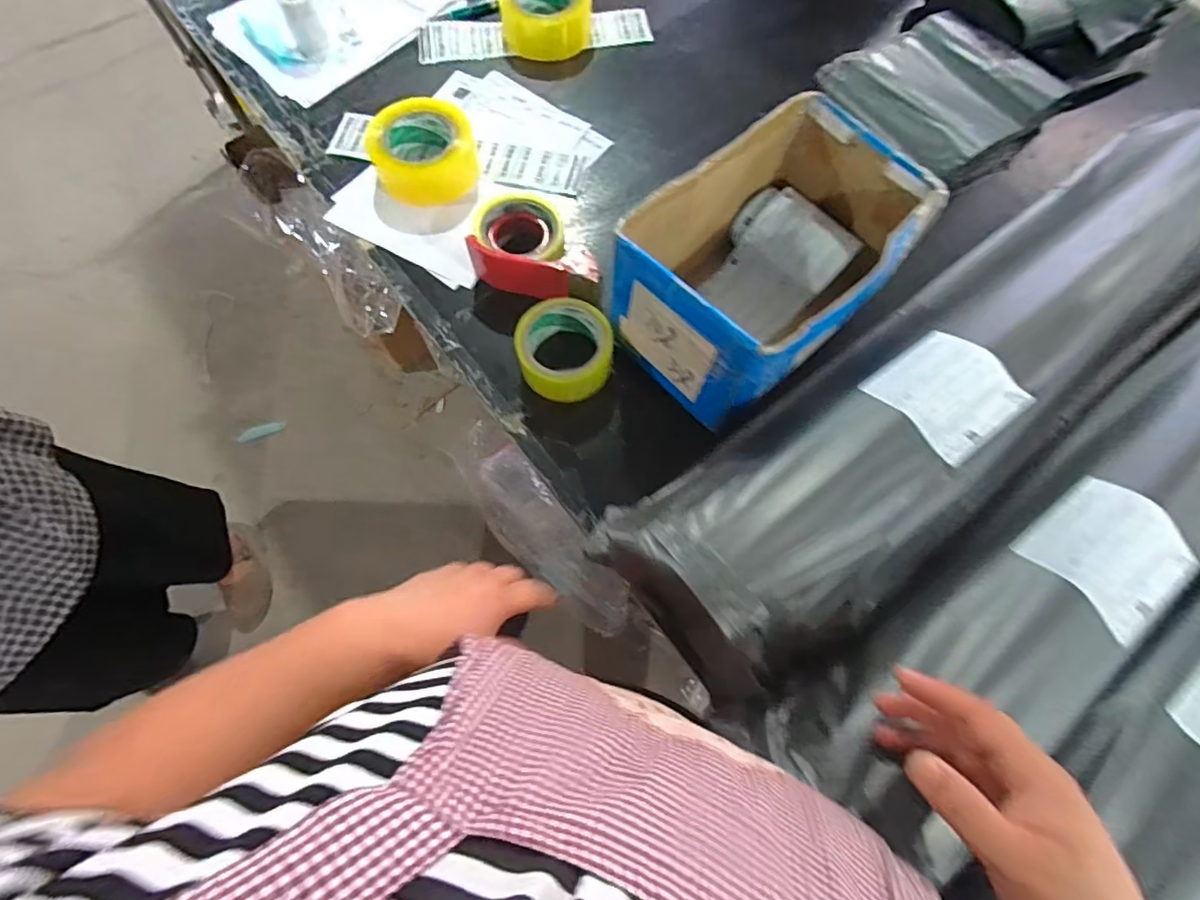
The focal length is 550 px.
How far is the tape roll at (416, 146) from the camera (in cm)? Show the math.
Edge pixels: (366, 152), (478, 152)
Actual size ≈ 13.5 cm
Size in the image = 478 - 366 = 112 px
Distance from the camera = focal length × actual size / size in the image = 550 × 13.5 / 112 = 66.3 cm
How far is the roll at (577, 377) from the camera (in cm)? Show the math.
Edge pixels: (563, 297), (563, 403)
Actual size ≈ 11.2 cm
Size in the image = 403 - 297 = 106 px
Distance from the camera = focal length × actual size / size in the image = 550 × 11.2 / 106 = 58.1 cm
